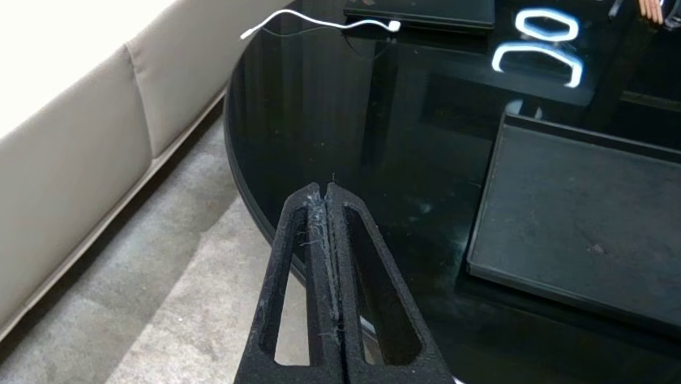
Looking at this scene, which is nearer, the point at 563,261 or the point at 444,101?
the point at 563,261

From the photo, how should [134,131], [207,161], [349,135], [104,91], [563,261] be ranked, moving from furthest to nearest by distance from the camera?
[207,161] > [134,131] > [104,91] > [349,135] > [563,261]

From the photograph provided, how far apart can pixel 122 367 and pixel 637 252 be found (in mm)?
752

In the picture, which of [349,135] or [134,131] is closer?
[349,135]

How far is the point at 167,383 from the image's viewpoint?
2.689 feet

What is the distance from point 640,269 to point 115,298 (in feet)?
2.725

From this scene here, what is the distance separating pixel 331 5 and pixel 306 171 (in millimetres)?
414

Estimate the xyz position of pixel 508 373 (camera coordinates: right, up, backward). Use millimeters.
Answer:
(124, -136, -401)

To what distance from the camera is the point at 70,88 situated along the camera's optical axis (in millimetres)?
743

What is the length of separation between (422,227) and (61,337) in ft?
2.318

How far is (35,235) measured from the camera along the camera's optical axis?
28.90 inches

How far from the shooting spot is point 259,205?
51.7 centimetres

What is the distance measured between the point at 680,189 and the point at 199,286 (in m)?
0.754

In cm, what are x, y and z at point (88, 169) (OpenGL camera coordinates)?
(-41.3, 3.7, -82.5)

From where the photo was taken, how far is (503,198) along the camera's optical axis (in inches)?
21.42

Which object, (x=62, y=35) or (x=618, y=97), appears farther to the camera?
(x=62, y=35)

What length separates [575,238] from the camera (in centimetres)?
50.9

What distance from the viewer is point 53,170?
29.11 inches

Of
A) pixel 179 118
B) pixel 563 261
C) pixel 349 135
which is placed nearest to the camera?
pixel 563 261

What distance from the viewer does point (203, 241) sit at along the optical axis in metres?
1.065

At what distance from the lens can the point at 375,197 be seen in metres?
0.538

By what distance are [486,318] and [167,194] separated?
89.6cm

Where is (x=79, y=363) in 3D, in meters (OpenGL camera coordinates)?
(-0.445, -0.291, -0.829)
